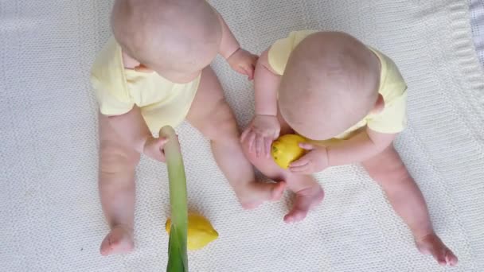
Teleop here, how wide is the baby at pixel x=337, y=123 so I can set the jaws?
25 cm
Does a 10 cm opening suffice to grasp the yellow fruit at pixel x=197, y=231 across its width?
yes
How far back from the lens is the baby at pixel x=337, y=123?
119 cm
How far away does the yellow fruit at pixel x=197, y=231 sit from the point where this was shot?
134 cm
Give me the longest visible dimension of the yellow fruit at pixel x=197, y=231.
9 cm
